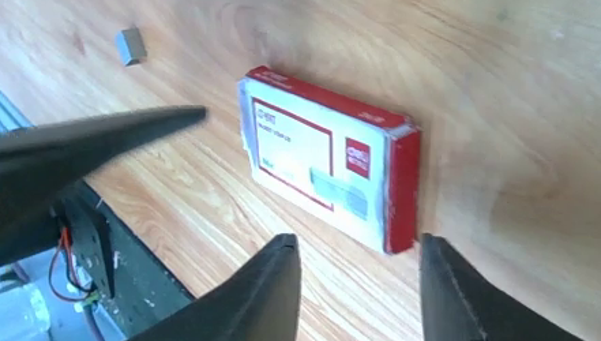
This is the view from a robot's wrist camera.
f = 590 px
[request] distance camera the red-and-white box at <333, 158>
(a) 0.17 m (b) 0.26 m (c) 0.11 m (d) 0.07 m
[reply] a
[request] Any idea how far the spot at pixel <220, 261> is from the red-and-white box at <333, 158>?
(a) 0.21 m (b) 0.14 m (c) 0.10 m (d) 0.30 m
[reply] b
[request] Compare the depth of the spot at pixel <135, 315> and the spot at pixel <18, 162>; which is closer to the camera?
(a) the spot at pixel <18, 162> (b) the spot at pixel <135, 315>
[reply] a
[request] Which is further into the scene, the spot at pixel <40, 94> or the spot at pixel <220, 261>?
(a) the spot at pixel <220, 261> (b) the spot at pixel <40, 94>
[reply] b
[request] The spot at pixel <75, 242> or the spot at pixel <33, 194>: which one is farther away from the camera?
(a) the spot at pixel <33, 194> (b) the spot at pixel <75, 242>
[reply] b
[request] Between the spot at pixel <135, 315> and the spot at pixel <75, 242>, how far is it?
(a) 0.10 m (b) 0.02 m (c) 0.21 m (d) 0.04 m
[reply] a
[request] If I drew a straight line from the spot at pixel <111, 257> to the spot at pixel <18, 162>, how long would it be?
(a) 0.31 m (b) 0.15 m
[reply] a
